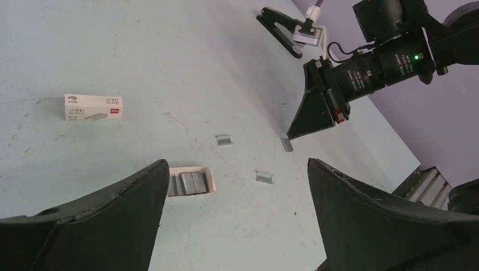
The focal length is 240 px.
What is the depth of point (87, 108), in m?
0.250
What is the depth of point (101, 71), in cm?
31.4
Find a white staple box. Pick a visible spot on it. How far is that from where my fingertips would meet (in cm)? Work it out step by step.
Where the fingertips would meet: at (238, 165), depth ≈ 14.9 cm
White staple box: at (92, 107), depth ≈ 25.3 cm
Forward = object depth - fingertip depth = 25.3 - 14.9 = 10.4 cm
Right of the fingertips ≈ -15.3 cm
Down from the fingertips ≈ -4.8 cm
Distance = sqrt(forward^2 + right^2 + down^2) = sqrt(10.4^2 + (-15.3)^2 + (-4.8)^2) = 19.1 cm
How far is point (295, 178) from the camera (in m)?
0.383
